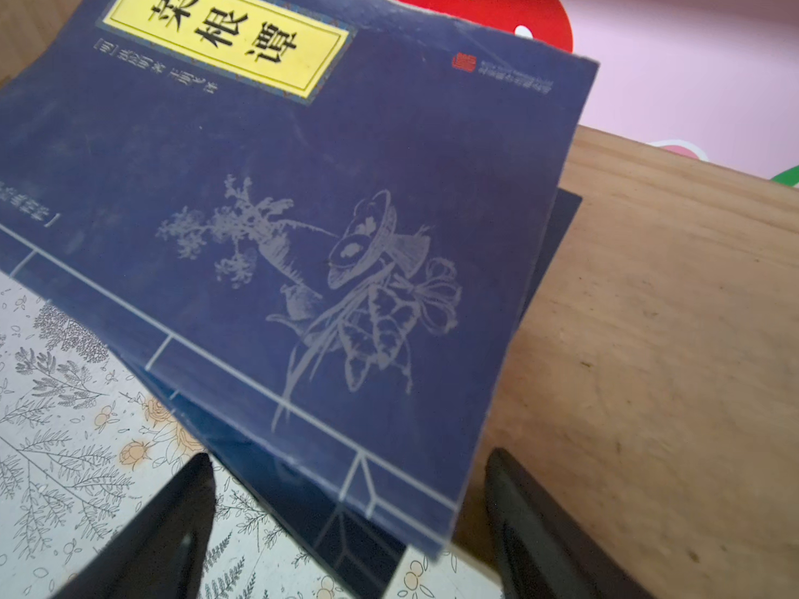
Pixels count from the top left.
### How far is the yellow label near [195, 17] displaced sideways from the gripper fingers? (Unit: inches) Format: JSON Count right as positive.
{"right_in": -2.3}

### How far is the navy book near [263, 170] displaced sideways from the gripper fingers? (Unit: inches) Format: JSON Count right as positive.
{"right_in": -1.1}

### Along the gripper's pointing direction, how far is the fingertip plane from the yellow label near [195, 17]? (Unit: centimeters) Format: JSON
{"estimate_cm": 9.3}

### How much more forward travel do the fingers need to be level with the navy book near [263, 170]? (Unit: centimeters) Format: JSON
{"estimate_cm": 4.9}

